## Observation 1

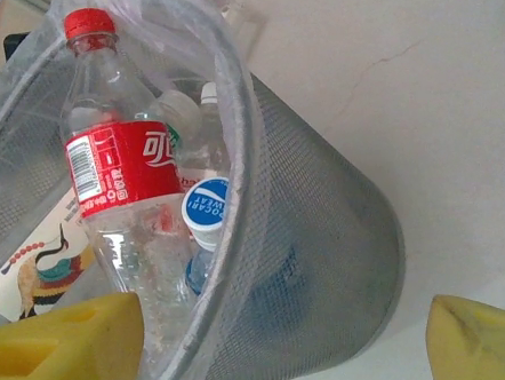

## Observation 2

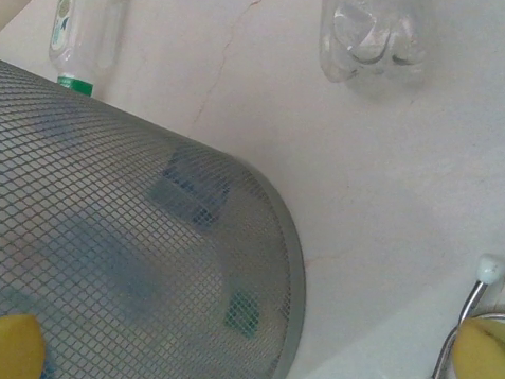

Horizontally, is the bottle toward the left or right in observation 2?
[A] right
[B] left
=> [B]
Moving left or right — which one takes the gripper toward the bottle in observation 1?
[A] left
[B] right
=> [A]
